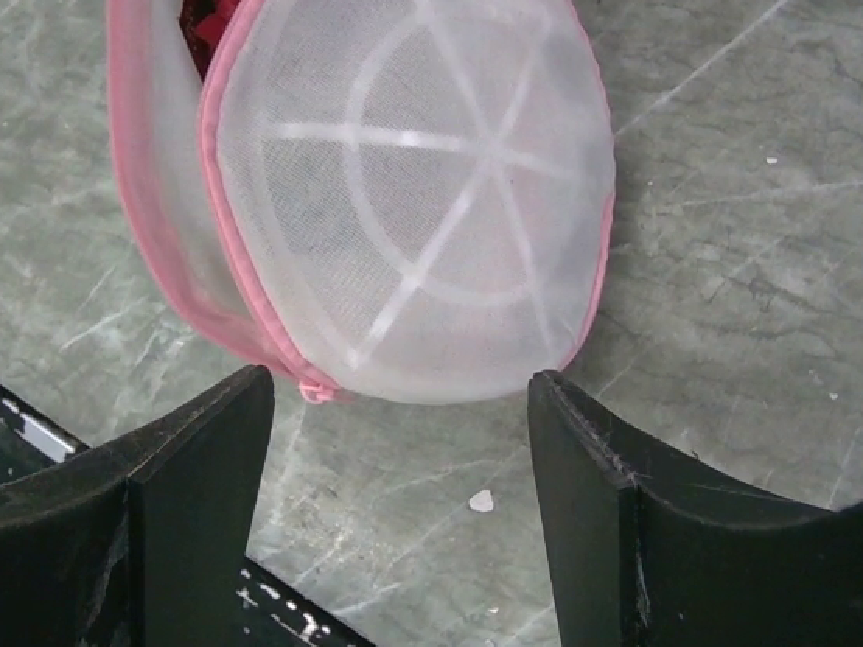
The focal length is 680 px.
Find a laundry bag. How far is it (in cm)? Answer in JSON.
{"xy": [366, 178], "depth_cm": 18.8}
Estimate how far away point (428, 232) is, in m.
0.196
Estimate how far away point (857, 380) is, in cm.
25.3
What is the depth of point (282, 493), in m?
0.292
